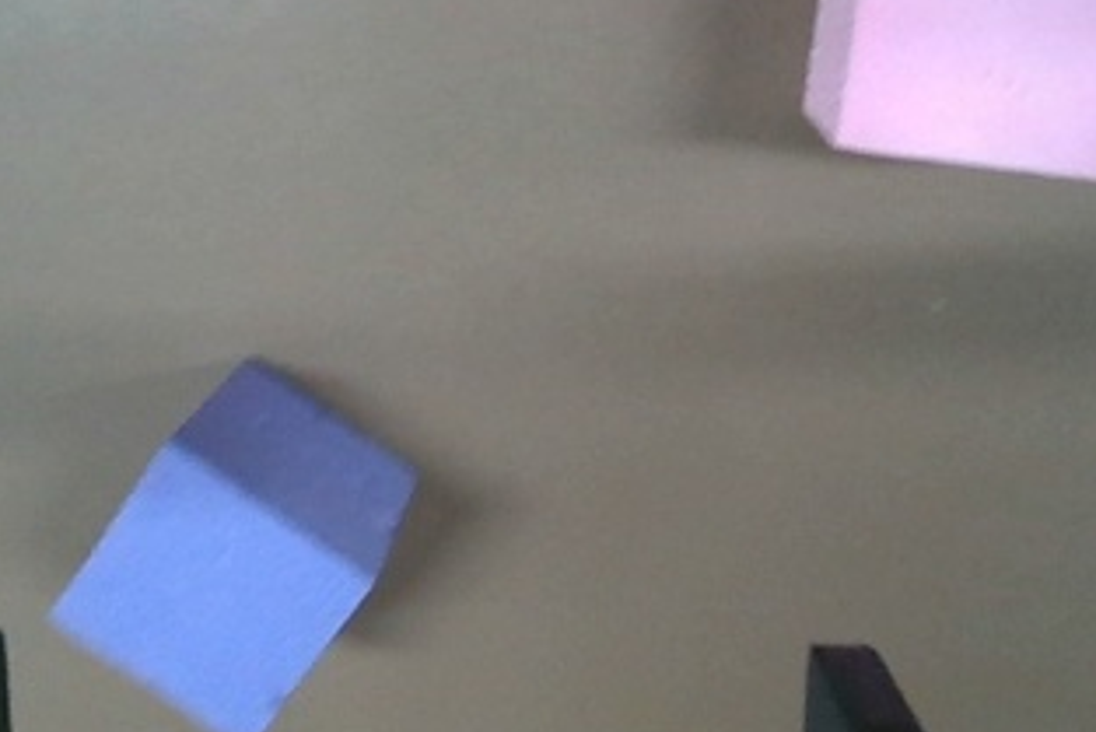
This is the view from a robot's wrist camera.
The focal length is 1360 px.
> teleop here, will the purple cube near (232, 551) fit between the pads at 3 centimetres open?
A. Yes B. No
B
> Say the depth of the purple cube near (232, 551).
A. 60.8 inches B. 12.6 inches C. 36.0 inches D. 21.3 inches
B
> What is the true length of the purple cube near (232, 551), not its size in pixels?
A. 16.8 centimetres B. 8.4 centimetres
B
